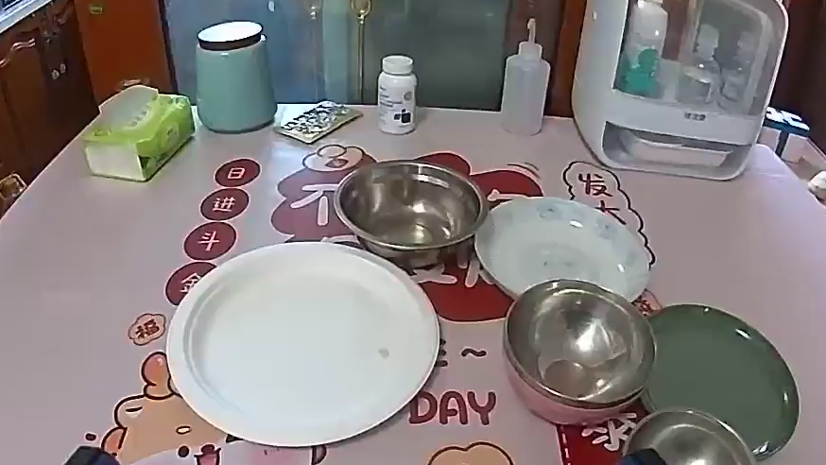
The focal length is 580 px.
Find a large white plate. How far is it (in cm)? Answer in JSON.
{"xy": [303, 344], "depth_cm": 49.8}
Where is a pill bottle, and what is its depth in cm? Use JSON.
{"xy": [398, 94], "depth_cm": 73.3}
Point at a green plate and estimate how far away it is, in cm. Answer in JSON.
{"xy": [724, 377], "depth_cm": 45.0}
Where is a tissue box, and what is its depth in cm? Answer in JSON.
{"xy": [138, 136], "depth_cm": 67.6}
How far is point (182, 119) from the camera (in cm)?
74.2
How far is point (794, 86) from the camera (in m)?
2.55
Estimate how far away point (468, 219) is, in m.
0.58
